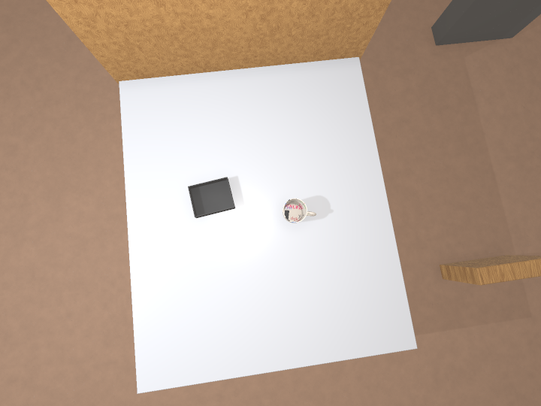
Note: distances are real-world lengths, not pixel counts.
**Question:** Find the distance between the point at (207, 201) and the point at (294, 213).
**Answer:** Around 32.9 cm

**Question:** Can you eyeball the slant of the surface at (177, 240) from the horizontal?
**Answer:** Around 0 deg

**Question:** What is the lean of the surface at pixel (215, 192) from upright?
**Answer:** Around 90 deg

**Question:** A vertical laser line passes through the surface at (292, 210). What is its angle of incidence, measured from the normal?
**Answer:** Around 0 deg

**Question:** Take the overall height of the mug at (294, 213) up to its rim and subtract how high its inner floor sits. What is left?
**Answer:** Around 7.3 cm

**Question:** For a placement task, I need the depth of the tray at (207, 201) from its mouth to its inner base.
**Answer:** Around 3.0 cm

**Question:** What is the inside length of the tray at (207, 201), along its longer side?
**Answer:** Around 14.1 cm

